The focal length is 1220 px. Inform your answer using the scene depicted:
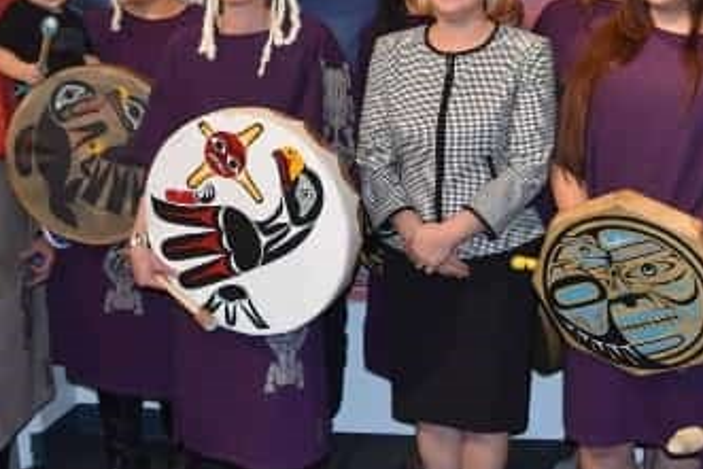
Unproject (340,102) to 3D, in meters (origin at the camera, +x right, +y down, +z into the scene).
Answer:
(-0.03, -0.32, 2.94)

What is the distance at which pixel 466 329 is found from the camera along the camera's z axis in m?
2.86

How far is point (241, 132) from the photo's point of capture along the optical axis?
2.69 meters

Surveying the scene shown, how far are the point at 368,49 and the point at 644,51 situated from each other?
1030 millimetres

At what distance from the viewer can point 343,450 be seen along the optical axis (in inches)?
165

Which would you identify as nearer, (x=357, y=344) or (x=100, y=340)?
(x=100, y=340)

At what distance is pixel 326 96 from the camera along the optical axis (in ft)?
9.48

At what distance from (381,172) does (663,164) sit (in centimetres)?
64

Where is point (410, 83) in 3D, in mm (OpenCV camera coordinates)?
(137, -347, 2798)

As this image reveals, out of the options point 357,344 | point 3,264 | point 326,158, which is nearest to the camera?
point 326,158

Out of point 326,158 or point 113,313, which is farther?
point 113,313

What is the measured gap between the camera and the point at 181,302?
288 centimetres

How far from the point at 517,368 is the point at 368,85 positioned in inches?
29.6

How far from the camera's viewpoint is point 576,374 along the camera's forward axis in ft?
9.37

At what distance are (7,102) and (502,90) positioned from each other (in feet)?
4.50

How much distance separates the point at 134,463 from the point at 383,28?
1.58 meters

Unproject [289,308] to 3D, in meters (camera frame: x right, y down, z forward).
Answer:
(-0.14, 0.17, 2.76)

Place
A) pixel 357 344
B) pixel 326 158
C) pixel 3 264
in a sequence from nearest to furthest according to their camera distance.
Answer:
1. pixel 326 158
2. pixel 3 264
3. pixel 357 344

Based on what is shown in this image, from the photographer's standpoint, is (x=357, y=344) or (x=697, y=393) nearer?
(x=697, y=393)

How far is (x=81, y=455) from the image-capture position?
4231 mm

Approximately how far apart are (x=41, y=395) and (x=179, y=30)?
1.14 metres

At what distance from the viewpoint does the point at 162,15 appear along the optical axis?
338 cm

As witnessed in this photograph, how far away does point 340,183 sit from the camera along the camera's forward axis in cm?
266
